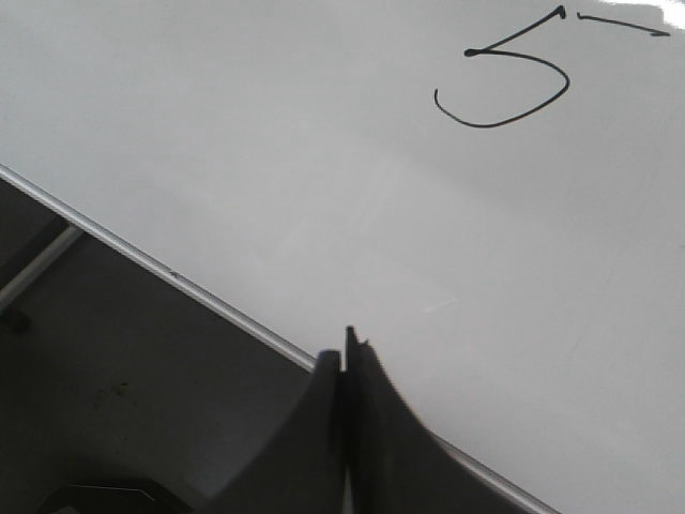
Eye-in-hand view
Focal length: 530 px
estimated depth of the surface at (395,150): 15.4 in
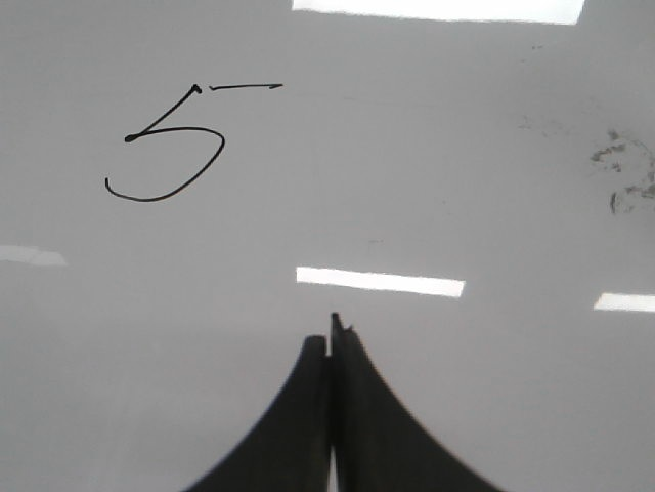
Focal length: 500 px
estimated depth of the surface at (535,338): 12.8 in
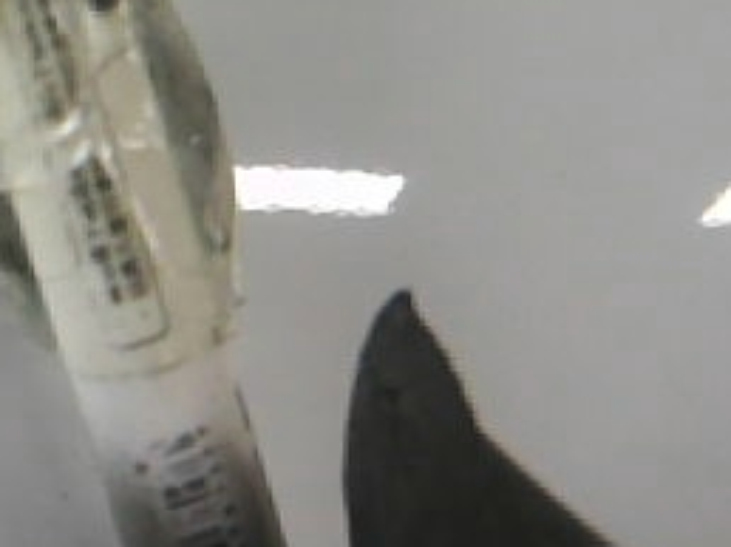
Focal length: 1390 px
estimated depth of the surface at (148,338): 4.8 in
